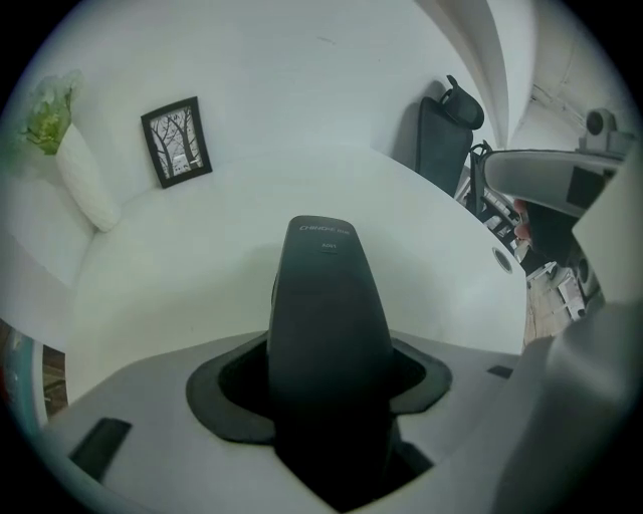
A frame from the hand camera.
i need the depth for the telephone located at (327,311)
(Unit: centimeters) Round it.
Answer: 8
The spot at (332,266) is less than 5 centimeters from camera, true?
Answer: no
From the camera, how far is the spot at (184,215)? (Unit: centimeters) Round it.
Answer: 17
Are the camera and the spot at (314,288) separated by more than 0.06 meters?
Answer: yes
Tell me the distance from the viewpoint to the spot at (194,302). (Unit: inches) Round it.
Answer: 4
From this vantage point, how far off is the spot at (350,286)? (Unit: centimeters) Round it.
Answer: 9
